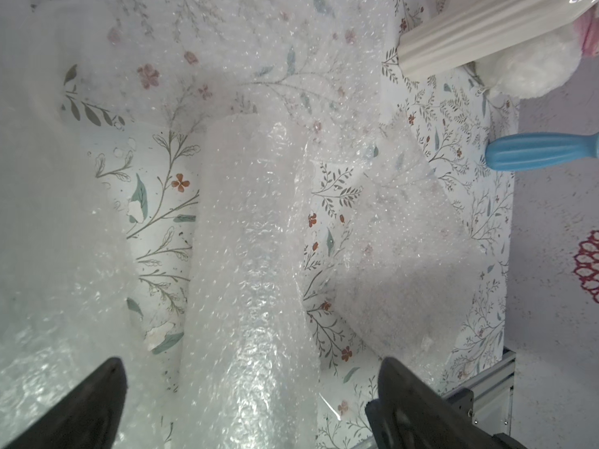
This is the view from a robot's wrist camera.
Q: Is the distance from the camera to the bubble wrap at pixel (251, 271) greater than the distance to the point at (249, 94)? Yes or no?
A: no
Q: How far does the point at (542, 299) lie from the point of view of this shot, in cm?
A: Roughly 67.7 cm from the viewpoint.
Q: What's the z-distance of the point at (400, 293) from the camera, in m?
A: Maybe 0.397 m.
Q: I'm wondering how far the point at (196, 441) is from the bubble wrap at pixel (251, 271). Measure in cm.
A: approx 11.3 cm
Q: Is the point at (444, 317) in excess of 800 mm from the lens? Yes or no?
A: no
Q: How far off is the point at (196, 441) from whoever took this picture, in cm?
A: It's 17.6 cm away.
